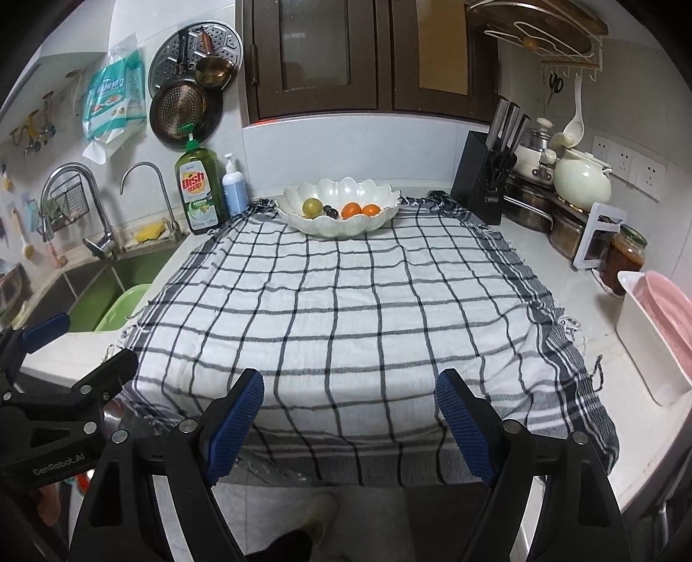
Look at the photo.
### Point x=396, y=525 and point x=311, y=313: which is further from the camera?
point x=396, y=525

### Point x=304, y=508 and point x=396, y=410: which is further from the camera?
point x=304, y=508

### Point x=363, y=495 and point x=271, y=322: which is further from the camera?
point x=363, y=495

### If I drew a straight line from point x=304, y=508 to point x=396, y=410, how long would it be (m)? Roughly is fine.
around 0.81 m

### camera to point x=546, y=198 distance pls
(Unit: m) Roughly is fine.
around 0.52 m

